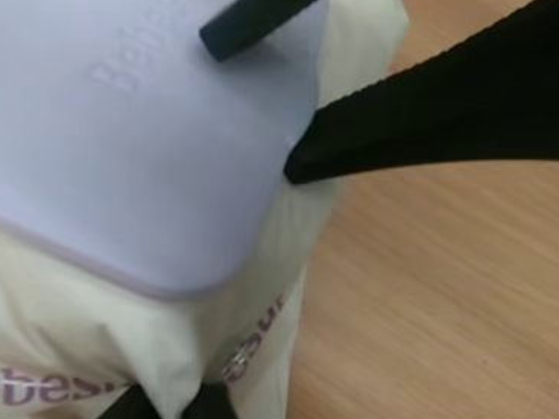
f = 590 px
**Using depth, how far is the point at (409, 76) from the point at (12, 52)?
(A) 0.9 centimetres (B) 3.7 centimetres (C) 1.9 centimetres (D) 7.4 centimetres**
(D)

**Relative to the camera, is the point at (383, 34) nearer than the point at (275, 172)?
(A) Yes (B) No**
(B)

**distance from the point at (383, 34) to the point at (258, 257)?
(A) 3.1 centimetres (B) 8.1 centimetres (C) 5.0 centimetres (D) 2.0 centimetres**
(B)

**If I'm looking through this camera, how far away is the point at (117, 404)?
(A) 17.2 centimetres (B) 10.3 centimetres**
(B)

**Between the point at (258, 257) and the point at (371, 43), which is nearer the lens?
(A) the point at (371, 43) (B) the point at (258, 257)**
(B)

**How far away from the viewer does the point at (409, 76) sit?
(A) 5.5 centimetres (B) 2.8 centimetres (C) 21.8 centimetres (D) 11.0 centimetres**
(D)

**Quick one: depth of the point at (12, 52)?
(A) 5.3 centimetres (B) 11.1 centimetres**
(B)

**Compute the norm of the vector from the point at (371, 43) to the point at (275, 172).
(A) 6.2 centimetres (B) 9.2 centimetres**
(A)

